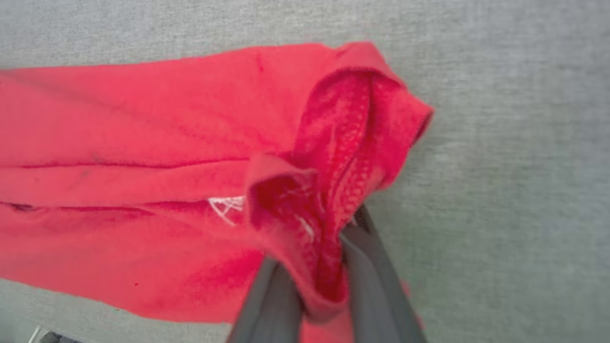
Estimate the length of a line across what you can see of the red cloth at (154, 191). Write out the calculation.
True span ≈ 13.5 cm
Endpoints: (133, 312), (178, 59)
Span in the image = sqrt((178 - 133)^2 + (312 - 59)^2) = 257 px
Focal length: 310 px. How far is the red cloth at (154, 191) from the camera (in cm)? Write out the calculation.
Distance = focal length * true span / span in the image = 310 * 13.5 / 257 = 16.3 cm
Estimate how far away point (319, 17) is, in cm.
14.0
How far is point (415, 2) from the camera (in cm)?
12.9
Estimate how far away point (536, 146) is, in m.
0.115
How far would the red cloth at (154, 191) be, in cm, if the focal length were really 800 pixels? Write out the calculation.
Distance = focal length * true span / span in the image = 800 * 13.5 / 257 = 42.0 cm
